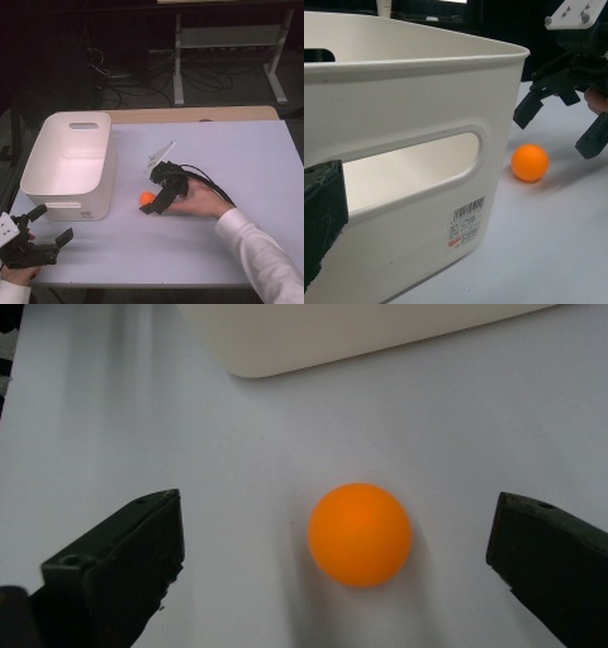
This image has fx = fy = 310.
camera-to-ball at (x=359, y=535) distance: 4.2 inches.
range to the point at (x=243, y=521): 6.0 inches.
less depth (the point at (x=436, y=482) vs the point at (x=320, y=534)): The point at (x=320, y=534).
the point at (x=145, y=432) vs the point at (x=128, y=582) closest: The point at (x=128, y=582).
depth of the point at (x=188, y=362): 7.9 inches.
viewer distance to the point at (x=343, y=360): 7.4 inches.
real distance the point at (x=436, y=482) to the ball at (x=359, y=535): 2.6 inches.
